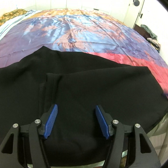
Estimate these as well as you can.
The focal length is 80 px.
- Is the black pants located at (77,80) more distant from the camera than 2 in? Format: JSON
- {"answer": true}
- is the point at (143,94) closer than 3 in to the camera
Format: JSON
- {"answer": false}
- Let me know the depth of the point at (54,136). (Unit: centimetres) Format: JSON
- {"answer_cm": 8.9}
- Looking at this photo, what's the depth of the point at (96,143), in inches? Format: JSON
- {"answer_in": 3.6}
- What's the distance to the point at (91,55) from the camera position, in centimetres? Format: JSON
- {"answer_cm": 17.8}
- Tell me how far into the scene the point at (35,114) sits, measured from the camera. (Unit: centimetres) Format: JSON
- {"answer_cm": 10.3}
